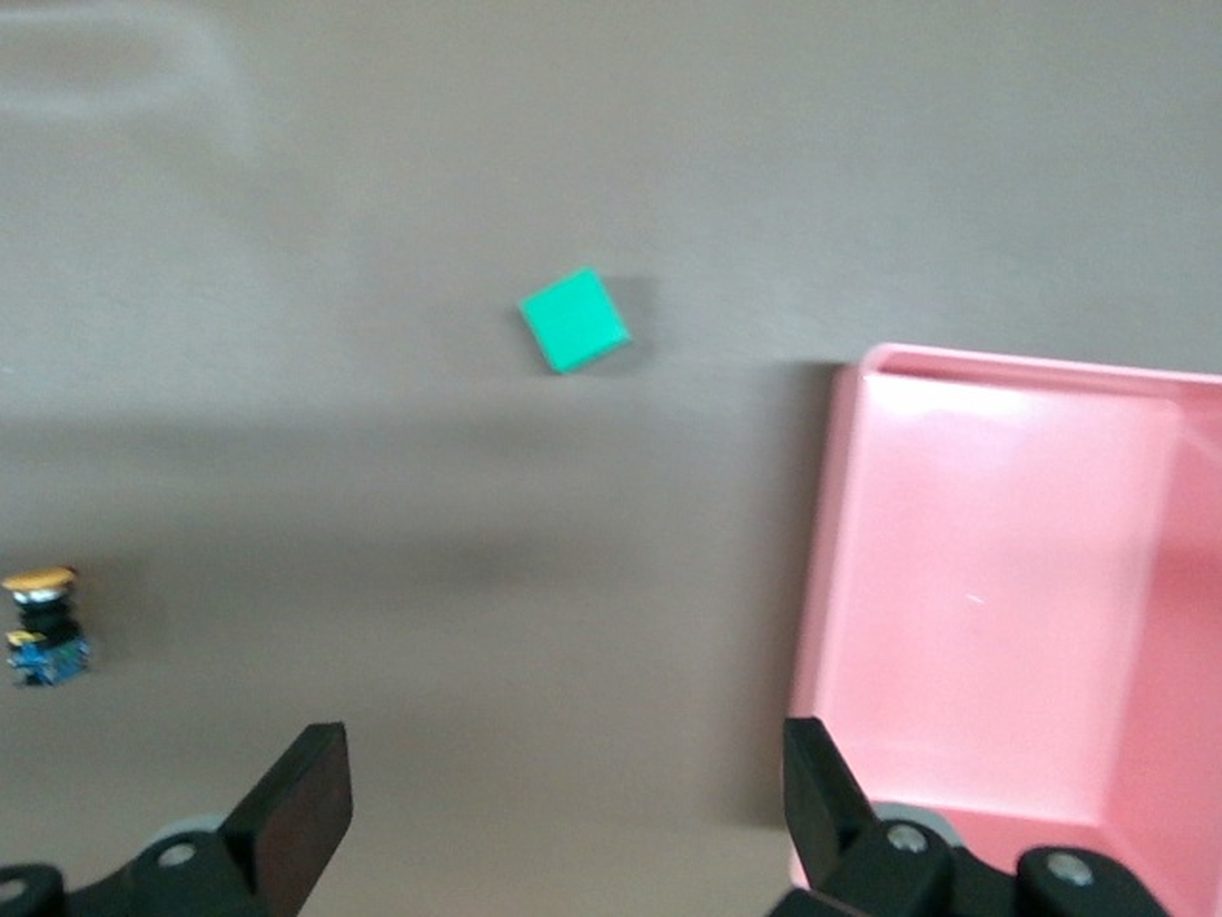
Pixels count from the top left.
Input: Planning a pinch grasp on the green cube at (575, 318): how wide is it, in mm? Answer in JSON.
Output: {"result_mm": 50}
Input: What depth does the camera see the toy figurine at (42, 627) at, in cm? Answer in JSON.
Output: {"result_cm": 51.3}
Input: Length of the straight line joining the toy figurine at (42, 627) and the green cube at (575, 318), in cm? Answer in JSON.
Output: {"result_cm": 43.4}
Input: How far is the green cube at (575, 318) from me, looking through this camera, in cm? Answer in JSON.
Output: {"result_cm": 44.2}
